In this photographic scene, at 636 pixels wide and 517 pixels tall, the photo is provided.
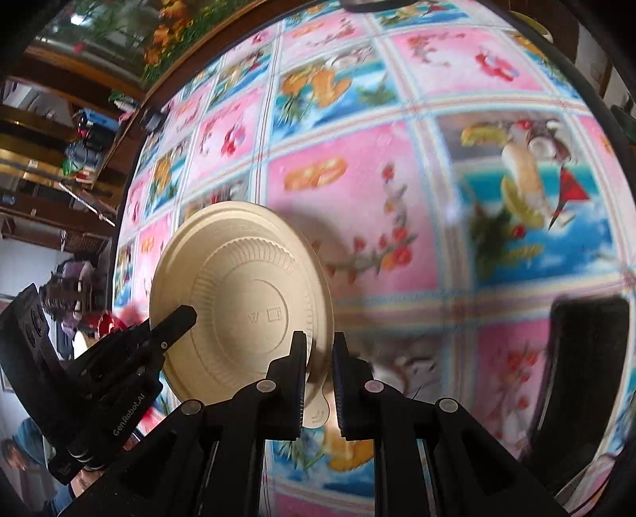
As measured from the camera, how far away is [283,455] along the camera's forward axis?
0.158m

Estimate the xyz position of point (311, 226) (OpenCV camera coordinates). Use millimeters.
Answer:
(-2, -35, 175)

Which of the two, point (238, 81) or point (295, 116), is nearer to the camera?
point (295, 116)

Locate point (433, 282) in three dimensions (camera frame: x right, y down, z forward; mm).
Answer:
(69, 5, 131)

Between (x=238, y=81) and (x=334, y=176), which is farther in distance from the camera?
(x=238, y=81)

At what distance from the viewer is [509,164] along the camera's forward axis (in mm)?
110

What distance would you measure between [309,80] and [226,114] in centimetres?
12.9

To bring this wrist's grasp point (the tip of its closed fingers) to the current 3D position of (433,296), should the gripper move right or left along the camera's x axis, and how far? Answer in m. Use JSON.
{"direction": "right", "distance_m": 0.068}

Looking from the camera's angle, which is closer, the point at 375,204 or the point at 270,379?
the point at 270,379

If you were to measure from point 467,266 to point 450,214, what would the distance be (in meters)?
0.033

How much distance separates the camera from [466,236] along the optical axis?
0.124 m

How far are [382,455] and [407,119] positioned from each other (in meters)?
0.199

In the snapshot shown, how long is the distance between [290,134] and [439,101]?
0.135 meters

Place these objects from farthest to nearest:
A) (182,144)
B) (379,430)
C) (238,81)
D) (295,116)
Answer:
(182,144)
(238,81)
(295,116)
(379,430)

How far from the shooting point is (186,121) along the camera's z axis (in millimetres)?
338

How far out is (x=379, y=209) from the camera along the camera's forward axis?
15.2cm

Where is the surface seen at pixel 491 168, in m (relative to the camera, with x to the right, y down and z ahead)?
(0.115, -0.069, 0.117)

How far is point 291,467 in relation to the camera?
0.152 metres

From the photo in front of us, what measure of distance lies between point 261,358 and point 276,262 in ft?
0.236

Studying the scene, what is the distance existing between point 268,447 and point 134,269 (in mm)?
352

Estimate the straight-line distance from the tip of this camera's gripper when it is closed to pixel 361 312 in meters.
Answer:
0.037

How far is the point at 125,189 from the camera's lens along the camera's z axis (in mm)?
459

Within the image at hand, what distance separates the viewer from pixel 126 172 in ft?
4.197

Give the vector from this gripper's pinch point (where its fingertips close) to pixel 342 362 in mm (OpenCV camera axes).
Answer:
(10, -1, -34)

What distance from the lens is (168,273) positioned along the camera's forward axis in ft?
0.561

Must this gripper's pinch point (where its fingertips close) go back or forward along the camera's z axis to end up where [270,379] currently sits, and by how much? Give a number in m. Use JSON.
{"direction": "back", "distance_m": 0.046}

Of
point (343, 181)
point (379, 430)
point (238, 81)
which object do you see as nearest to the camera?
point (379, 430)
